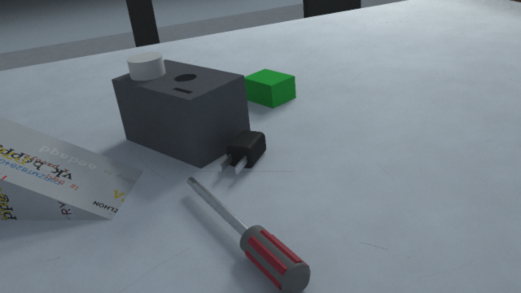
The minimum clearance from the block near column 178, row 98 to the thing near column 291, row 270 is 3.1 cm.
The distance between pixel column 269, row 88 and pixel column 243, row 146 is 11.7 cm.
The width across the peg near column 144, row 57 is 3.0 cm.
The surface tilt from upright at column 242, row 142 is 89 deg.
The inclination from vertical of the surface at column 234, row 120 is 0 deg.
